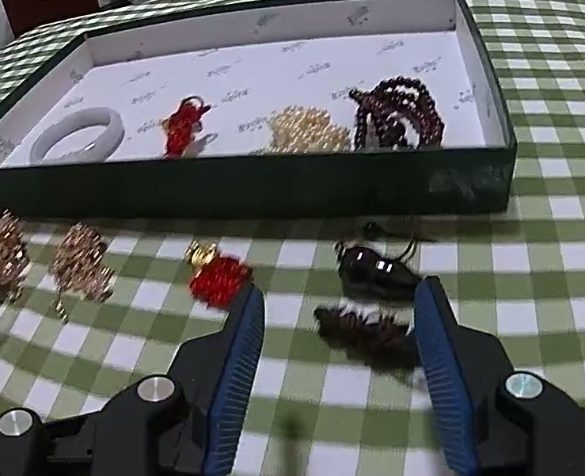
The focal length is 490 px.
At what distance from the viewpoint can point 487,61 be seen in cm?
22.0

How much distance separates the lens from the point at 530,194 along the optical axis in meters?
0.197

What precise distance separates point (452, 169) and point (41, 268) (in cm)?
19.7

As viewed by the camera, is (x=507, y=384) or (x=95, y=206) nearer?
(x=507, y=384)

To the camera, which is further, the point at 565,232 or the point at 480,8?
the point at 480,8

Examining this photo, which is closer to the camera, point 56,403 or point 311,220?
point 56,403

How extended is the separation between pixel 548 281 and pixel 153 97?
28.1 cm

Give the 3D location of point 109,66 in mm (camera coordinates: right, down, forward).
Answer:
(-167, -148, 394)

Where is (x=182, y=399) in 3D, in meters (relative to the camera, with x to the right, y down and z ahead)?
(-0.019, 0.028, 0.080)

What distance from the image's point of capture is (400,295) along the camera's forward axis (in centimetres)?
17.2

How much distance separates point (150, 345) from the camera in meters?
0.179

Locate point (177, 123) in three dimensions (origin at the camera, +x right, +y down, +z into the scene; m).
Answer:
(-0.063, -0.060, 0.253)

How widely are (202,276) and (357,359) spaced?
70mm

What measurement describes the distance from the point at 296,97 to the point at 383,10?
0.113 meters

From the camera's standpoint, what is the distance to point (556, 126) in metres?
0.228

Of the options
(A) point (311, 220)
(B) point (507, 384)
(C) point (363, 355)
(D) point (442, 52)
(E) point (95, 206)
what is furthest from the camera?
(D) point (442, 52)

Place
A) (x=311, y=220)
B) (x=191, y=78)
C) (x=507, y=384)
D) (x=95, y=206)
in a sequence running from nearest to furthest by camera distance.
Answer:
(x=507, y=384)
(x=311, y=220)
(x=95, y=206)
(x=191, y=78)

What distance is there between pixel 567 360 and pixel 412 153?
95 millimetres

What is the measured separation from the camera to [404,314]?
0.169 metres

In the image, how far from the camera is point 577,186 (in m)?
0.194

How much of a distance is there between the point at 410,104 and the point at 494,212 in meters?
0.084

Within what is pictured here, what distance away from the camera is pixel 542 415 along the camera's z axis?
68 mm

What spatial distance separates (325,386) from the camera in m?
0.155
